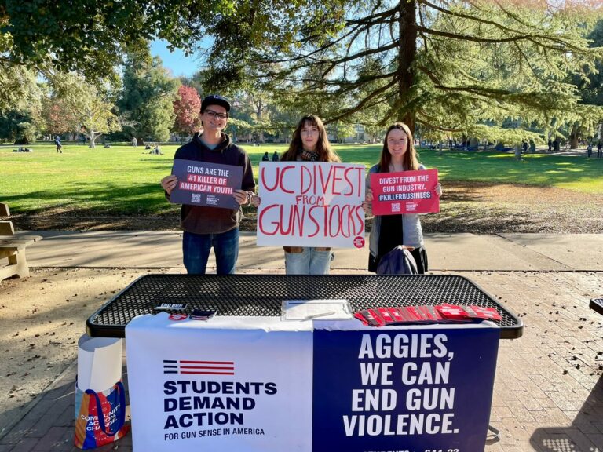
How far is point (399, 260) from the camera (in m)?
3.291
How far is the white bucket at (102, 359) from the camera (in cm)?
257.4
